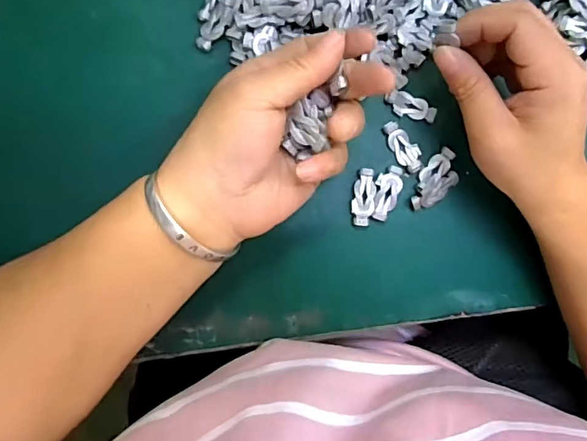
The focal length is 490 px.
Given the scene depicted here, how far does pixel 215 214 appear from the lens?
244mm

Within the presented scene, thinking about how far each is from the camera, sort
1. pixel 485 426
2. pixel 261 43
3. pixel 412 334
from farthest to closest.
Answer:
1. pixel 412 334
2. pixel 261 43
3. pixel 485 426

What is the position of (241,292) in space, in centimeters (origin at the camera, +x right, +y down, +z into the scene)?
(-2.9, 4.2, 30.2)

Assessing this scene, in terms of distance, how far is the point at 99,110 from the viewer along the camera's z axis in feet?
0.992

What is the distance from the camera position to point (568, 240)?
0.255 metres

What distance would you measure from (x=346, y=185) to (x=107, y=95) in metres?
0.149

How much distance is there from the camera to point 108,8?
0.296 metres

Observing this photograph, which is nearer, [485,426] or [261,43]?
[485,426]

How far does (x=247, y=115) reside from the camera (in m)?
0.226

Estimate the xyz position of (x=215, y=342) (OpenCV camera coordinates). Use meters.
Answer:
(-0.044, 0.072, 0.303)

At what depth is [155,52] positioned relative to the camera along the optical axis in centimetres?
29.6

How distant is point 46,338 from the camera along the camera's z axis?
0.782 feet

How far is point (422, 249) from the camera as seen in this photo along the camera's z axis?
306 millimetres

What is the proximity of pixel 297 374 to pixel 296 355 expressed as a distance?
0.048 feet

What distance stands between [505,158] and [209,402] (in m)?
0.193

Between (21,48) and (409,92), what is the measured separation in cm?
22.5

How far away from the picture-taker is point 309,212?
303mm

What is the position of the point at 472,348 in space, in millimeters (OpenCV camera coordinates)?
(144, 102, 380)

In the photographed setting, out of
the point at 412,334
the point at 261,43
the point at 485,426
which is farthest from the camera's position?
the point at 412,334

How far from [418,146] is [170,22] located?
0.165 m

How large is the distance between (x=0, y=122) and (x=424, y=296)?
26.7cm

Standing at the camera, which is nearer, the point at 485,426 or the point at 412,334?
the point at 485,426
